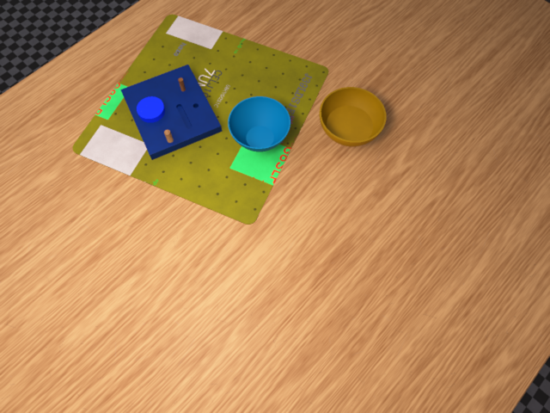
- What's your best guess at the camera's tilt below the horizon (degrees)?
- approx. 66°
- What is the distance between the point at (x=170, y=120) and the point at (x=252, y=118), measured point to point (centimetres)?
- approx. 13.5 cm
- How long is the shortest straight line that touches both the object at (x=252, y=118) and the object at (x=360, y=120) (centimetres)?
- approx. 5.3 cm
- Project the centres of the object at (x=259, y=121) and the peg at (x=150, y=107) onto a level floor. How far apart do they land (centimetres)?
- approx. 18.6 cm
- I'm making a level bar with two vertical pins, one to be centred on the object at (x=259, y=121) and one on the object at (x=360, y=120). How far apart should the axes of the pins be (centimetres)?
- approx. 15.4 cm
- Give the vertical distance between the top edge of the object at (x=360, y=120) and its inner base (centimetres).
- approx. 3.2 cm
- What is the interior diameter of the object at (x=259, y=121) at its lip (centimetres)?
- approx. 9.5 cm
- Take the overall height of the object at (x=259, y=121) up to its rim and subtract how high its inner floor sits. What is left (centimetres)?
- approx. 4.6 cm
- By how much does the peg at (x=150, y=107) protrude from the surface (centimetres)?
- approx. 1.1 cm
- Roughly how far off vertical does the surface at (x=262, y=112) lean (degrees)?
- approx. 31°
